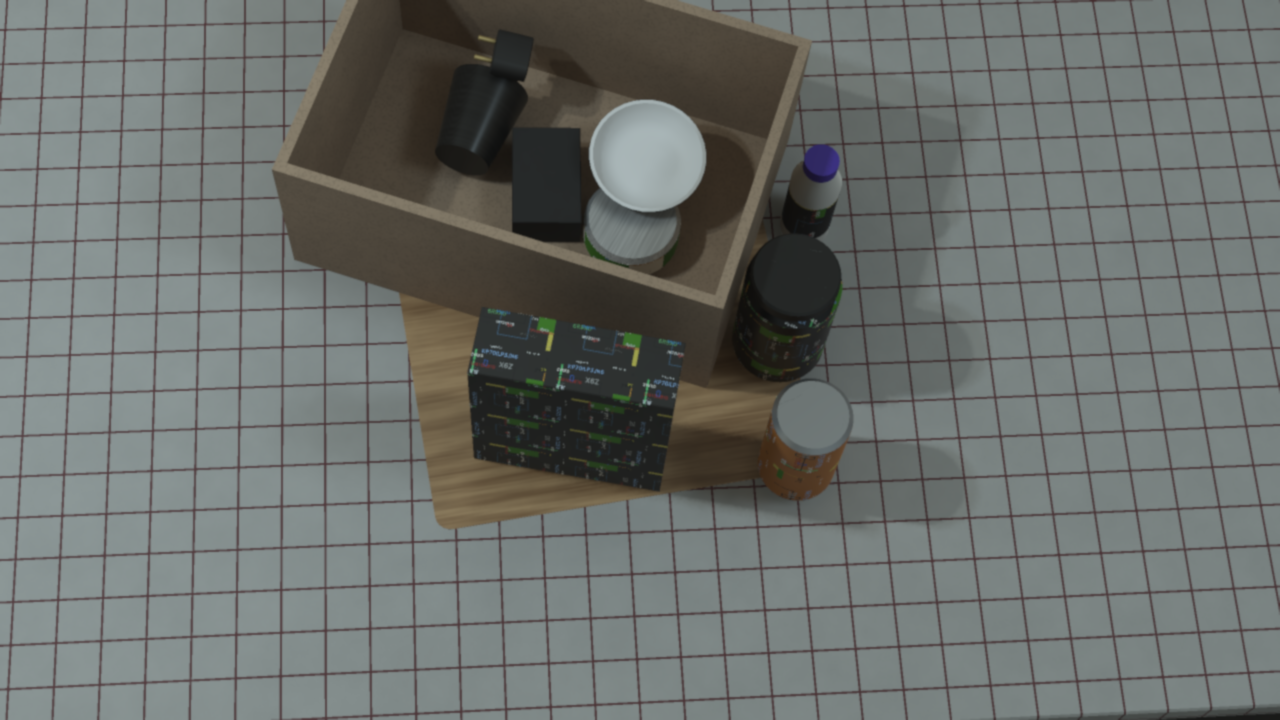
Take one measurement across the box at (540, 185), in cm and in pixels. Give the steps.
Real size ≈ 5.9 cm
Opposite edges: (512, 185), (580, 185)
Size in the image = 580 - 512 = 68 px
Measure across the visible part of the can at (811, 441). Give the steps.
Real size ≈ 6.4 cm
Opposite edges: (766, 427), (842, 452)
Size in the image = √((842 - 766)² + (452 - 427)²) = 80 px
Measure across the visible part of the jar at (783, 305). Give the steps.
Real size ≈ 7.8 cm
Opposite edges: (741, 292), (832, 322)
Size in the image = √((832 - 741)² + (322 - 292)²) = 96 px
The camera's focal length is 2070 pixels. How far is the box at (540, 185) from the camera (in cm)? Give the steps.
Depth = focal length · real size / size in the image = 2070 · 5.9 / 68 = 179.6 cm
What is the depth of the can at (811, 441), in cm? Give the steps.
Depth = focal length · real size / size in the image = 2070 · 6.4 / 80 = 165.6 cm
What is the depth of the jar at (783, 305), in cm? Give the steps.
Depth = focal length · real size / size in the image = 2070 · 7.8 / 96 = 168.2 cm
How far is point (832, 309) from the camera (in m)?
1.686
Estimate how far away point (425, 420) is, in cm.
176.5
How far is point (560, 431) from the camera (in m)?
1.657
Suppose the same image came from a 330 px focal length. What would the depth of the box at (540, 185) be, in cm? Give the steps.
Depth = focal length · real size / size in the image = 330 · 5.9 / 68 = 28.6 cm
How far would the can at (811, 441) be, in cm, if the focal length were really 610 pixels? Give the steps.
Depth = focal length · real size / size in the image = 610 · 6.4 / 80 = 48.8 cm
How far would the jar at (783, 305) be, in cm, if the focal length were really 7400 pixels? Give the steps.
Depth = focal length · real size / size in the image = 7400 · 7.8 / 96 = 601.2 cm
